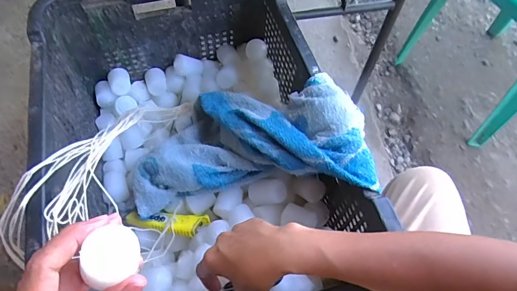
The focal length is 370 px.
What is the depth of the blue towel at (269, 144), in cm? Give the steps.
Edge pixels: (130, 180), (370, 154)
Physical span across the line of sight ≈ 34.5 cm
Apparent span = sqrt((370 - 130)^2 + (180 - 154)^2) = 241 px
Depth = focal length * physical span / apparent span = 370 * 34.5 / 241 = 53.0 cm
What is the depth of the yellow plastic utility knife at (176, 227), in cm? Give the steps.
Edge pixels: (125, 219), (210, 223)
Physical span across the line of sight ≈ 12.7 cm
Apparent span = sqrt((210 - 125)^2 + (223 - 219)^2) = 85 px
Depth = focal length * physical span / apparent span = 370 * 12.7 / 85 = 55.3 cm
